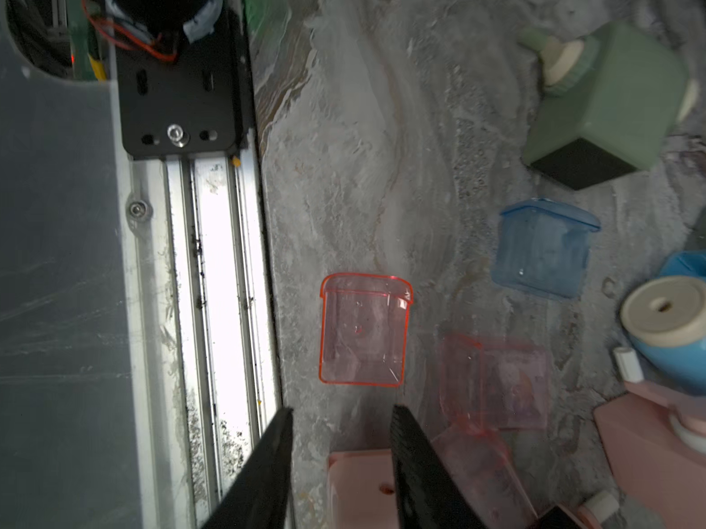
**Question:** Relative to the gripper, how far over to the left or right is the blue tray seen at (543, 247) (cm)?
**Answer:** 13 cm right

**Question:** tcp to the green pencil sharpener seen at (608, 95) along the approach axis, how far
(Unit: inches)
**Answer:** 5 in

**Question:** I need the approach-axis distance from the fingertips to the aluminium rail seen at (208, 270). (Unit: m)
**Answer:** 0.11 m

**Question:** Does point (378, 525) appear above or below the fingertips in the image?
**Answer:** below

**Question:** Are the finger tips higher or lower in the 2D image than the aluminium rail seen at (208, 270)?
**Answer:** lower

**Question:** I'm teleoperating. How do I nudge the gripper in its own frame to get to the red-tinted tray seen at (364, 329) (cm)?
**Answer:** 1 cm right, 5 cm down, 10 cm forward

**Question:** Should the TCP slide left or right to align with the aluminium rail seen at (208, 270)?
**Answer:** left

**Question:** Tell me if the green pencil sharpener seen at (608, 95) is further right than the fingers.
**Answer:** yes

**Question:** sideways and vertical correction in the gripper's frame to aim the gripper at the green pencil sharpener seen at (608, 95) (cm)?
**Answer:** 15 cm right, 9 cm up

